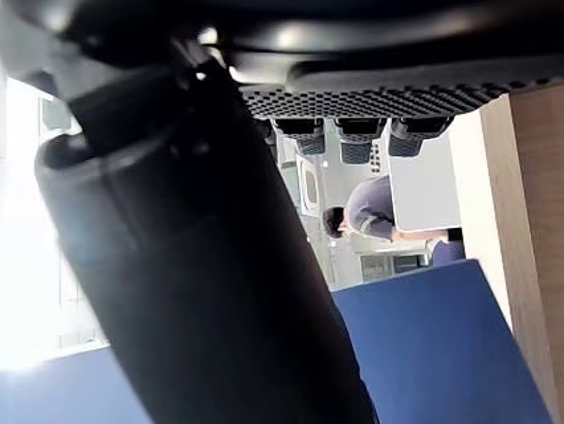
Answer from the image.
- Along the camera's viewing axis, how much farther is the folder at (469, 411) than the spot at pixel (266, 172)? Use inches. Just the number.
= 3.1
- Find the depth of the spot at pixel (110, 322). Use inches. Just the number.
= 2.5
- Work out how far the spot at pixel (167, 380) is from the camera's viewpoint. Use inches. Just the number.
= 2.5
- Order the spot at pixel (554, 96) and the spot at pixel (106, 107) by distance to the camera: which is closest?
= spot at pixel (106, 107)
- Is the gap between the camera and the spot at pixel (195, 337) smaller than 1 inch? Reply YES or NO.
= NO.
- What's the distance to the spot at pixel (134, 288) from the camera position? Use inches. Just the number.
= 2.3
